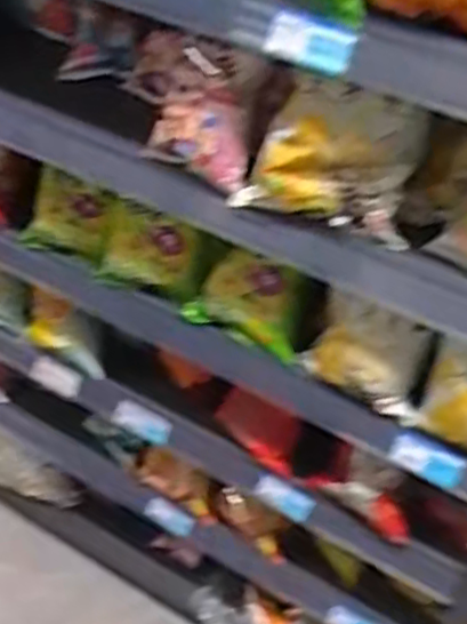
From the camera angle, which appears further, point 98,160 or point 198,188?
point 98,160

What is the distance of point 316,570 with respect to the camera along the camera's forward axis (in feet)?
3.98

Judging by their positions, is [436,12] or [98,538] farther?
[98,538]

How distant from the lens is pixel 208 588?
1.47 metres

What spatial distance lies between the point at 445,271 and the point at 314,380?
23.8cm

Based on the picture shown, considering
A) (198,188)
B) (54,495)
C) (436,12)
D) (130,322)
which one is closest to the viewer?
(436,12)

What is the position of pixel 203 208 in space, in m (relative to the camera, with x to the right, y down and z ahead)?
(-0.035, -0.122, 0.908)

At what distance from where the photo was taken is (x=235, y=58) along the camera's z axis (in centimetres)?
79.0

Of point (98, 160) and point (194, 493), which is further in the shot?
point (194, 493)

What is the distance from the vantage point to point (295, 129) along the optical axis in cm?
75.5

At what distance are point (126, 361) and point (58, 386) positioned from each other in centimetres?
16.0

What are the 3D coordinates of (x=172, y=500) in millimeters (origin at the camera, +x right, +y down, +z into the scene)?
(-103, 320, 1314)

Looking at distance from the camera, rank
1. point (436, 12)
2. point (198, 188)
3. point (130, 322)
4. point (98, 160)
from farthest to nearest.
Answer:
point (130, 322)
point (98, 160)
point (198, 188)
point (436, 12)

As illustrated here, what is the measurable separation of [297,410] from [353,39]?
521 mm

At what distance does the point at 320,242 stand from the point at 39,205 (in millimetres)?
449

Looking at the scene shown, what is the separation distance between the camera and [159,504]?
1.33 m

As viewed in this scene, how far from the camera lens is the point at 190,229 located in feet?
3.13

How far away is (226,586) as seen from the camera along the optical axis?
1447 mm

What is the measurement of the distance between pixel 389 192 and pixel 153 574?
1.10 meters

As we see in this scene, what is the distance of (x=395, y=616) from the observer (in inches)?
46.69

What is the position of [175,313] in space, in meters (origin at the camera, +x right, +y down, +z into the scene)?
(-0.079, 0.002, 1.045)

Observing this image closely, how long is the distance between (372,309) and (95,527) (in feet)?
3.27

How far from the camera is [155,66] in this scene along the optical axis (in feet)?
3.27
